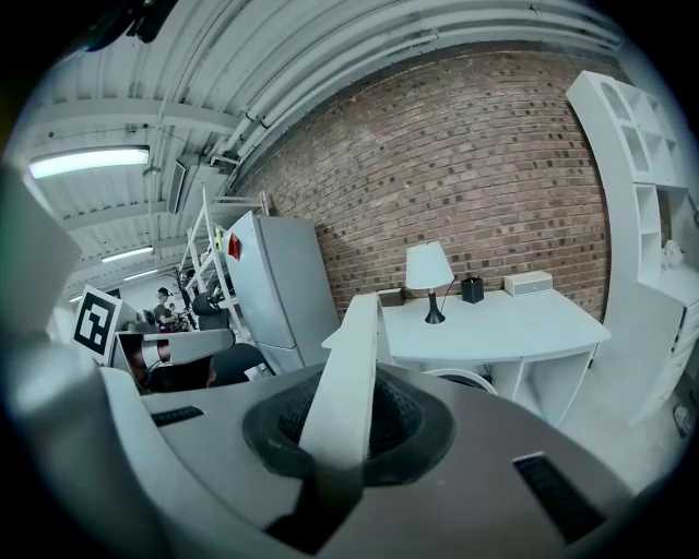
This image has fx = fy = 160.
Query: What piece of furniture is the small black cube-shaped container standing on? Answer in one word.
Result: Desk
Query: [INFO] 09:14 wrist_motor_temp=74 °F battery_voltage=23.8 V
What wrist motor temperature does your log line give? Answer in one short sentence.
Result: The wrist motor temperature is 74 °F.
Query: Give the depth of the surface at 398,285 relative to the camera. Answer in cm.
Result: around 114.6cm
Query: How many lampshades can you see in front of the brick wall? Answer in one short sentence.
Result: There is one lampshade.
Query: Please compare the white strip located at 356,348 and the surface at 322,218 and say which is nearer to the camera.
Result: the white strip located at 356,348
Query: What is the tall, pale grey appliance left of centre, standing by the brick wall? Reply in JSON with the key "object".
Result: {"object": "refrigerator"}
